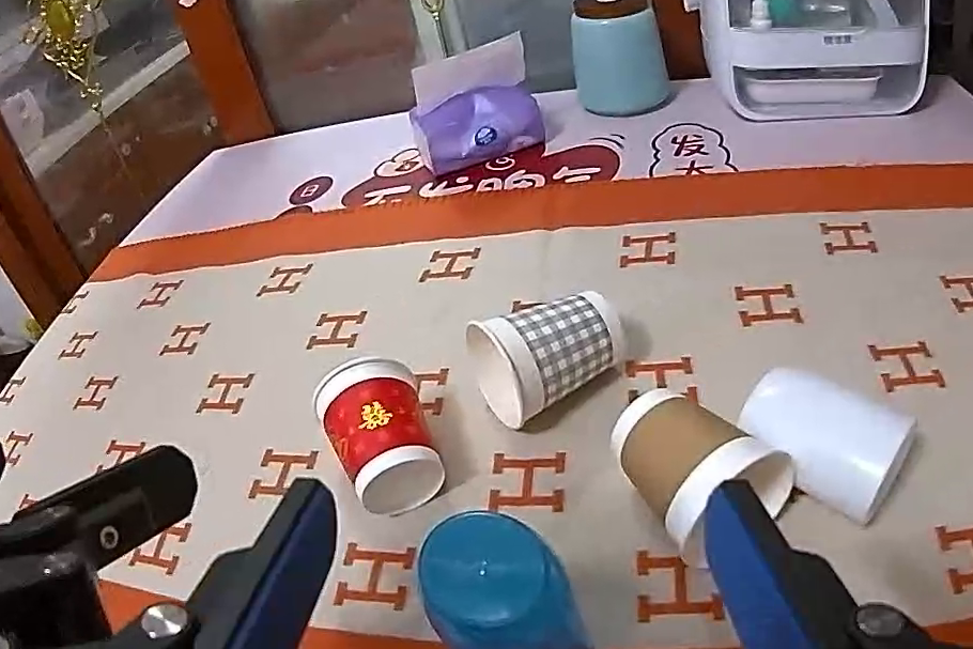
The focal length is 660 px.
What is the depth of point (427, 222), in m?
0.64
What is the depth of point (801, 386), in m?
0.33
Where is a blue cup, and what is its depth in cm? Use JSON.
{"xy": [496, 596], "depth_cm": 22.8}
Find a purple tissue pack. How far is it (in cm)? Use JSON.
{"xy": [484, 122], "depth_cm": 69.1}
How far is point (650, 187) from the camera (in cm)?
60.7
